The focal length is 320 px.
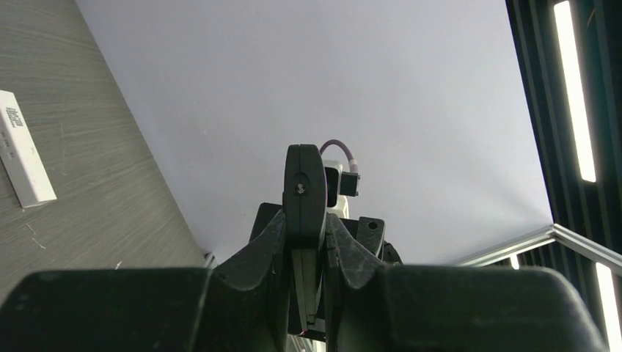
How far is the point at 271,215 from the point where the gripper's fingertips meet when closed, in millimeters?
134

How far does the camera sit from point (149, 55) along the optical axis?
2.404 feet

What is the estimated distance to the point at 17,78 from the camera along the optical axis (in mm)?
462

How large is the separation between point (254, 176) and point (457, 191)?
54.7 cm

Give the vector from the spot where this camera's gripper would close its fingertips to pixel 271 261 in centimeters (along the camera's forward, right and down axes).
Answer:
(-6.4, -0.8, 0.4)

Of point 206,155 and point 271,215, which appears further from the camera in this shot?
point 206,155

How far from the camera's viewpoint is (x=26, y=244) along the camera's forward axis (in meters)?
0.39

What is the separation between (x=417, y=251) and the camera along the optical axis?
0.90m

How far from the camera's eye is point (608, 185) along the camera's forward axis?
6.569ft

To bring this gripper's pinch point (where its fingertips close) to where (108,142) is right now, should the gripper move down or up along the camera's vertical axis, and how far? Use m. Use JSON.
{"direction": "up", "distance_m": 0.085}

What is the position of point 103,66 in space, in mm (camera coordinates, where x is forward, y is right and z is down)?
(688, -456, -243)

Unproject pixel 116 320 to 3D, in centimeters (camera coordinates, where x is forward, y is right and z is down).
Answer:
(3.1, -1.9, 1.4)

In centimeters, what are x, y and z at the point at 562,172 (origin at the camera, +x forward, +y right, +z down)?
(229.3, 183.7, -3.1)

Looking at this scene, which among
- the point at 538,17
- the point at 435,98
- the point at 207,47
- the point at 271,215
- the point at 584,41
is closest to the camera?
the point at 271,215

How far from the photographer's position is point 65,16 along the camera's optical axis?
2.042ft

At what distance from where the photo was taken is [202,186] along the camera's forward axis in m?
0.81

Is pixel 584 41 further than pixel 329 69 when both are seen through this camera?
Yes

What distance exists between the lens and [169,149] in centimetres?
77.9

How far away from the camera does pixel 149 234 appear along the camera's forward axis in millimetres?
636

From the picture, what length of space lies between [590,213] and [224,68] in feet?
8.65

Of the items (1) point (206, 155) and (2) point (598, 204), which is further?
(2) point (598, 204)

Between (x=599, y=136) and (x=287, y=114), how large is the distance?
219.5 cm

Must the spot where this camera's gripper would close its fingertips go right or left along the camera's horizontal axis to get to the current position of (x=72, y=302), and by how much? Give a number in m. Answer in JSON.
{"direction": "left", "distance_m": 0.021}

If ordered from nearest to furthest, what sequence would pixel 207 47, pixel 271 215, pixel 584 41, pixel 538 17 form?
pixel 271 215 → pixel 207 47 → pixel 584 41 → pixel 538 17

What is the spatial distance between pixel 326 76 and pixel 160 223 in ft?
1.67

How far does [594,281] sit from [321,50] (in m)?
2.74

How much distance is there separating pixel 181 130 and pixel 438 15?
2.238ft
